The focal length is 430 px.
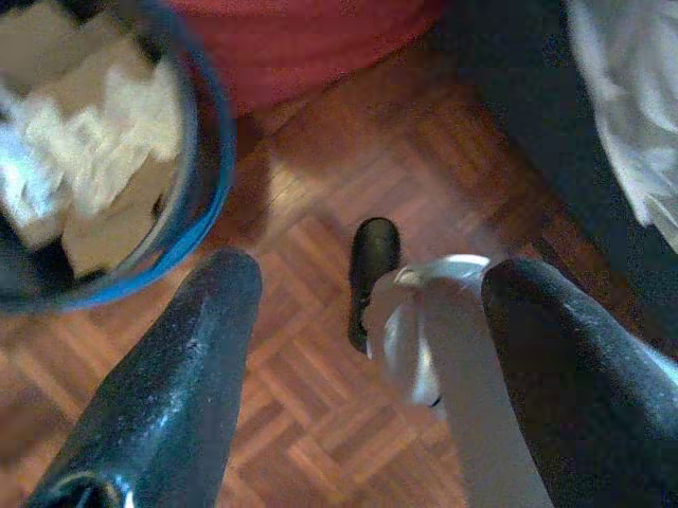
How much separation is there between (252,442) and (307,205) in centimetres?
38.1

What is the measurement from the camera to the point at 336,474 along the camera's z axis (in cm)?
66.3

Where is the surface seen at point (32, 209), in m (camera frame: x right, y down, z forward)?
(-0.319, -0.046, 0.437)

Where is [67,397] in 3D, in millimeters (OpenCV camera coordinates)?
(-422, 223, 653)

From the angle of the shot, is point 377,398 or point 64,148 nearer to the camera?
point 64,148

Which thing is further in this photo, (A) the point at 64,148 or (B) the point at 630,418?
(A) the point at 64,148

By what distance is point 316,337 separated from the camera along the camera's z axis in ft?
2.136

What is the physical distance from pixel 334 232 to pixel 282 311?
0.476 ft

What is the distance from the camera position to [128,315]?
2.121 feet

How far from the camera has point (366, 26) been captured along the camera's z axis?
0.477 m

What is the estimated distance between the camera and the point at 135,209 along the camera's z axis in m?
0.451

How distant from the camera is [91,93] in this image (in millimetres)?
450

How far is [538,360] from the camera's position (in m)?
0.080

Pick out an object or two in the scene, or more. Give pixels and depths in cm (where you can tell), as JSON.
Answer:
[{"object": "brown wooden parquet floor", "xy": [318, 192], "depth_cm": 63.4}, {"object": "round blue-rimmed bin", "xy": [200, 168]}]

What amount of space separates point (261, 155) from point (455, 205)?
0.972 ft

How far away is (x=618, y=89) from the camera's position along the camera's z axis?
1.235 feet

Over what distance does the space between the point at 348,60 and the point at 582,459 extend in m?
0.543
